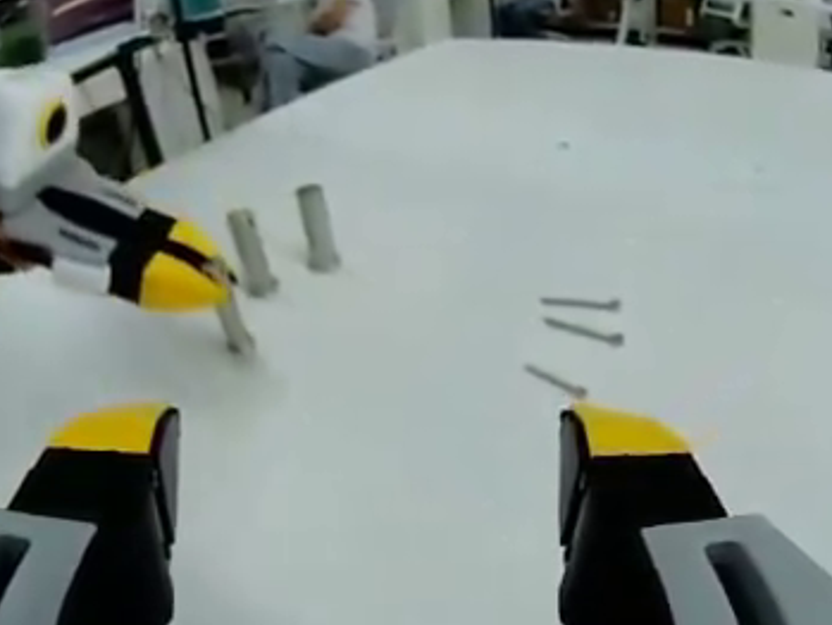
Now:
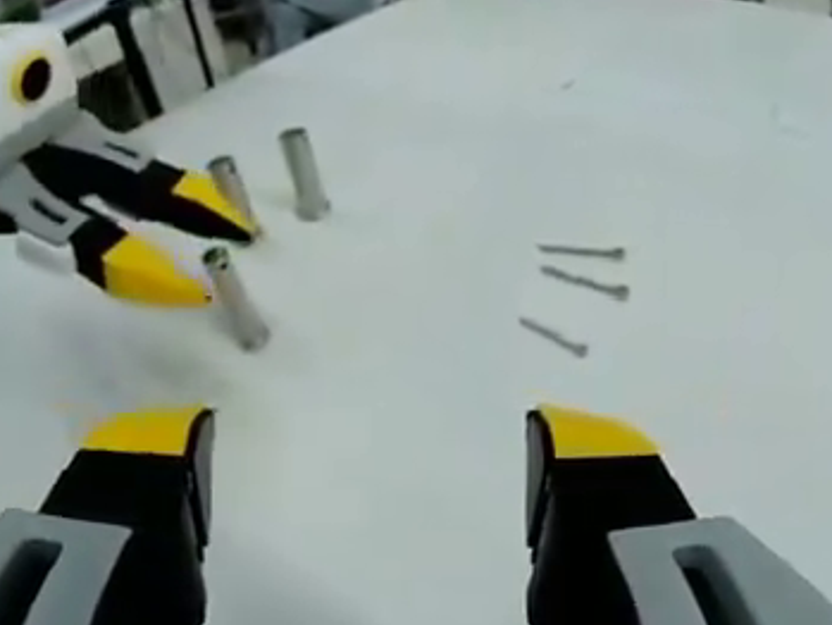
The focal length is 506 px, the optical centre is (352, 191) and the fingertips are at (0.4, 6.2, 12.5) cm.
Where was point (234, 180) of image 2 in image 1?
[251, 232]
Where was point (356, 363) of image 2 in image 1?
[366, 407]
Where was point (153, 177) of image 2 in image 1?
[149, 224]
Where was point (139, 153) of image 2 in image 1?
[136, 201]
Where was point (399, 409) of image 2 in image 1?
[408, 449]
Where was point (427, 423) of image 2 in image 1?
[436, 462]
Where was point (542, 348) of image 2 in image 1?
[544, 391]
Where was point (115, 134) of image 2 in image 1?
[111, 182]
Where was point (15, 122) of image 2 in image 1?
[35, 162]
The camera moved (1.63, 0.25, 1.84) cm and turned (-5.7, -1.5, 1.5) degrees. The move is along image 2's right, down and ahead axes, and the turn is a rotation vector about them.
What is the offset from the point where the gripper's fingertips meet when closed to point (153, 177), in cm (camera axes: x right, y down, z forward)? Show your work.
Match in image 1: (149, 224)
Lens distortion: too large to triangulate
Depth ≈ 24.9 cm
Right of the camera ≈ -10.4 cm
Down from the camera ≈ -0.7 cm
From the fingertips = (right, down, depth) - fingertips = (-10.4, -0.7, 24.9) - (0.4, 6.2, 12.5) = (-10.8, -6.9, 12.4) cm
Between the fingers? no
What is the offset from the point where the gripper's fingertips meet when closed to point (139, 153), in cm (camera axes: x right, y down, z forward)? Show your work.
Match in image 1: (136, 201)
Lens distortion: too large to triangulate
Depth ≈ 26.0 cm
Right of the camera ≈ -11.7 cm
Down from the camera ≈ -2.1 cm
From the fingertips = (right, down, depth) - fingertips = (-11.7, -2.1, 26.0) - (0.4, 6.2, 12.5) = (-12.1, -8.3, 13.5) cm
Between the fingers? no
